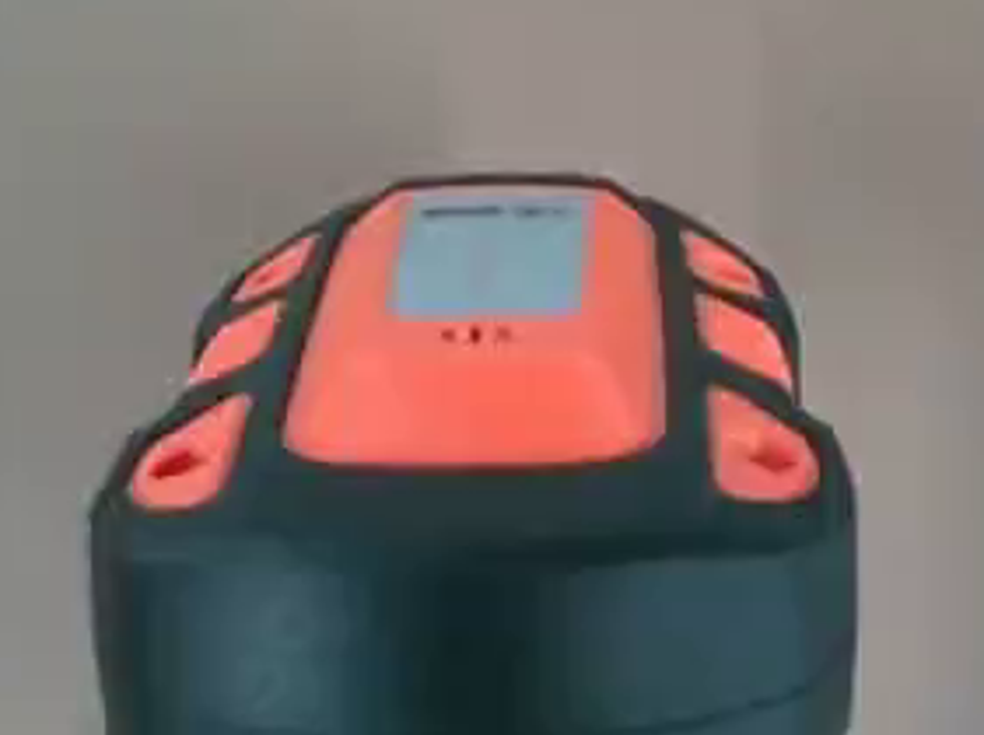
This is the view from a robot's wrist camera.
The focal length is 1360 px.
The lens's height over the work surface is 26.6 cm.
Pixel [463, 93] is 0.0 cm above the work surface.
